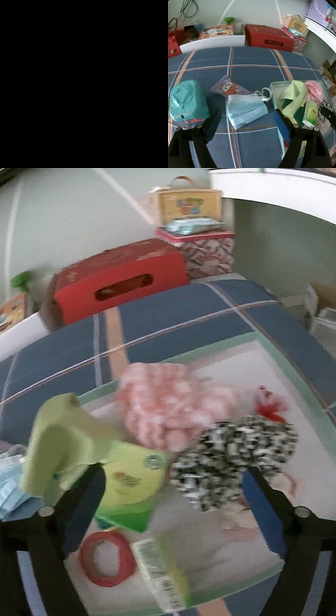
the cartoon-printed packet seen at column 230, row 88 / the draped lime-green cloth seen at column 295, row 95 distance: 6.6 in
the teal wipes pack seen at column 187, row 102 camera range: 4.0 in
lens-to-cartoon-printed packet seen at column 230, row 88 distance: 7.5 in
